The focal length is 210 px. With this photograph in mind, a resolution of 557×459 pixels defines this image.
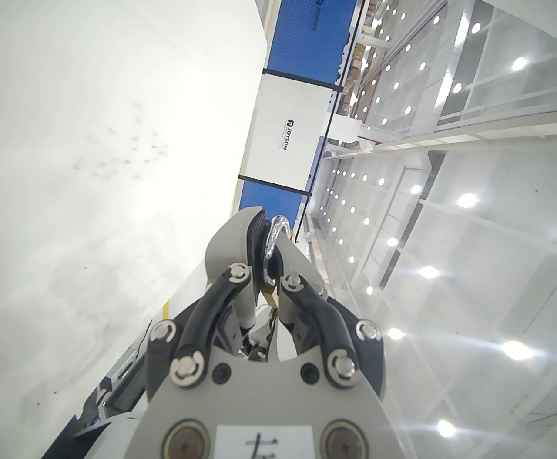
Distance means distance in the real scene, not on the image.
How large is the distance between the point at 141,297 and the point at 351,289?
29.146 ft

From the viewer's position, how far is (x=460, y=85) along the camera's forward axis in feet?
18.70

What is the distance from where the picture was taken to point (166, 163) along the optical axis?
27.1 cm

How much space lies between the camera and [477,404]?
4.11 m

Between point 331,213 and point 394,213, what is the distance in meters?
3.13

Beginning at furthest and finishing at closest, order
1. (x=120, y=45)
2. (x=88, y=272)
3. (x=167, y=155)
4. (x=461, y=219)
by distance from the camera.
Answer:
1. (x=461, y=219)
2. (x=167, y=155)
3. (x=88, y=272)
4. (x=120, y=45)

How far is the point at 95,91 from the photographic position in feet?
0.48

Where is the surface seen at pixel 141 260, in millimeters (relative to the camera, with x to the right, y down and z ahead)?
(-182, 42, 285)

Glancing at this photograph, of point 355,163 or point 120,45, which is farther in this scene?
point 355,163

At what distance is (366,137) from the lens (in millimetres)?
7671

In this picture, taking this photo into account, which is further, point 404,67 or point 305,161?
point 404,67

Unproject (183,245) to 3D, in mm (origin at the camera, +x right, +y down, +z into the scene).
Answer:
(-178, 31, 420)

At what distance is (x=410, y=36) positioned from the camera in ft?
23.21

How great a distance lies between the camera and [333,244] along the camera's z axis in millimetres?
9552

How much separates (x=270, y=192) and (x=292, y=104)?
1.24 meters

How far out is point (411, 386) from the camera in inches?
223.65

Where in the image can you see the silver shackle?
(273, 236)

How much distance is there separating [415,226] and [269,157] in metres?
6.21
